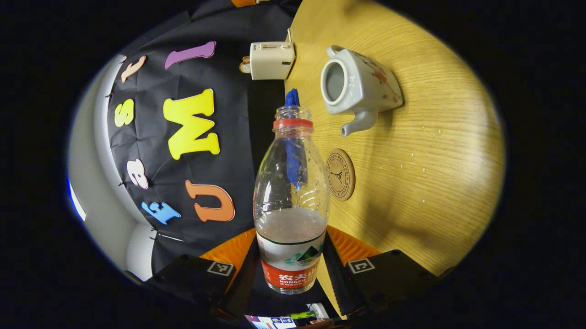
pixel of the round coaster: column 341, row 174
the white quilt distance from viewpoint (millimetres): not in view
